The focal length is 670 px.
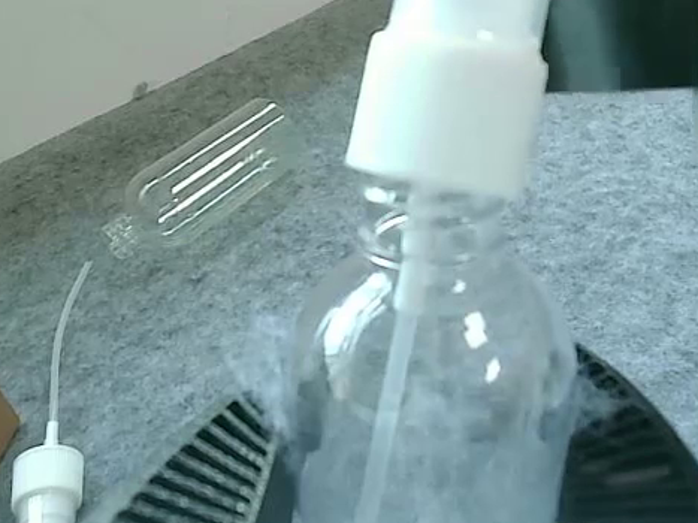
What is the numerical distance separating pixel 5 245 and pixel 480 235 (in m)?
0.362

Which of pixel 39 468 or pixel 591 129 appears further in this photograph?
pixel 591 129

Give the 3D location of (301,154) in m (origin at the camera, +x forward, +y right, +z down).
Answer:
(0.398, -0.028, -0.063)

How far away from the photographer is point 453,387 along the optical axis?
0.094 meters

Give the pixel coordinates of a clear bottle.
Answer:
(417, 423)

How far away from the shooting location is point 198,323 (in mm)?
301

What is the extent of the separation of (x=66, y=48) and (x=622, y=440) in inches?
17.20

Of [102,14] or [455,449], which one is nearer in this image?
[455,449]

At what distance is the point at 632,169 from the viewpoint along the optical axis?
0.324 m

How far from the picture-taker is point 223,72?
0.510 m

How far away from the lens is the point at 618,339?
24.9 centimetres

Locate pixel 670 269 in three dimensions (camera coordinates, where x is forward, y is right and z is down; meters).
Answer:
(0.270, 0.129, 0.003)

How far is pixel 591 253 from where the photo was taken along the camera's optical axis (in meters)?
0.286

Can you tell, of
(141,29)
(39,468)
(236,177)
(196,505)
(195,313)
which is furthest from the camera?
(141,29)

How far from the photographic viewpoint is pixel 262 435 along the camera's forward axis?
0.106 meters

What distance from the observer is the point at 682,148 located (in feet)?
1.078

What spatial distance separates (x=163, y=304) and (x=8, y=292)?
93 mm

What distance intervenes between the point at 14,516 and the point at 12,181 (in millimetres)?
267
